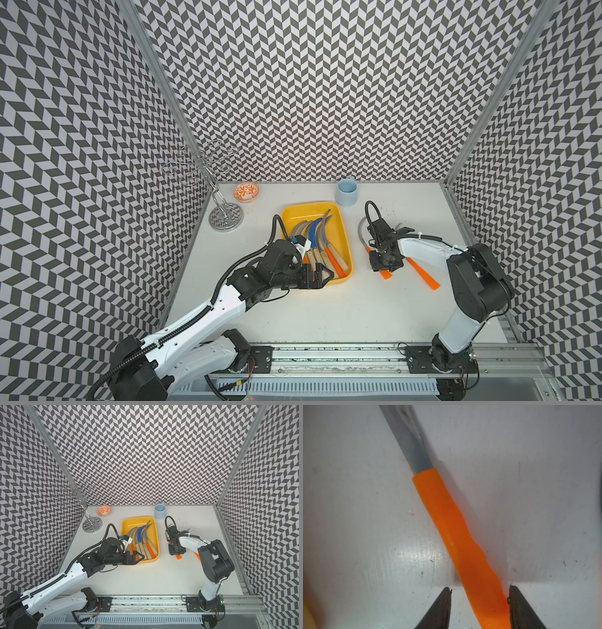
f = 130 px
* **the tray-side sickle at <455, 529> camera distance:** 3.2 inches
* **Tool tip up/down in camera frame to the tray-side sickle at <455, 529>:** up
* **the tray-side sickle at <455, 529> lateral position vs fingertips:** left 0.5 inches
